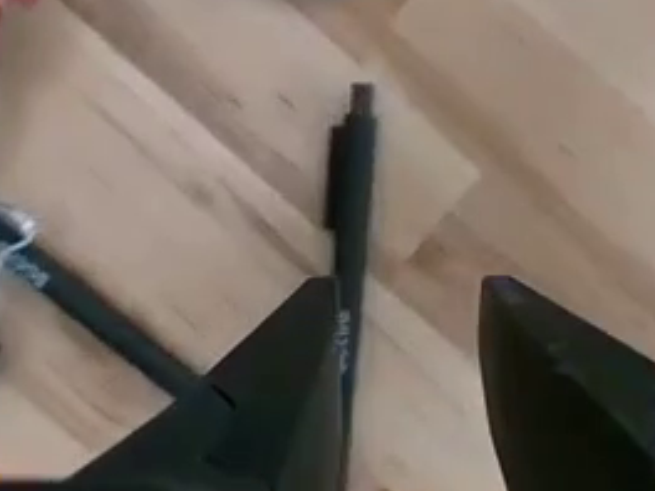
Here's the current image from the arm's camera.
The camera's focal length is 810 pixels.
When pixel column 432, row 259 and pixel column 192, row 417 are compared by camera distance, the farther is pixel column 432, row 259.
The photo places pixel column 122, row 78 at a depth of 0.233 m.
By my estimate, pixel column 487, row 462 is 0.237 m from the camera.
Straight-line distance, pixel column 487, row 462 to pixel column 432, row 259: 0.060 m.
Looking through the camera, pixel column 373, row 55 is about 0.229 m away.
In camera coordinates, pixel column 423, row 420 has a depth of 0.237 m.
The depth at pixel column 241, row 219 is 0.235 m.
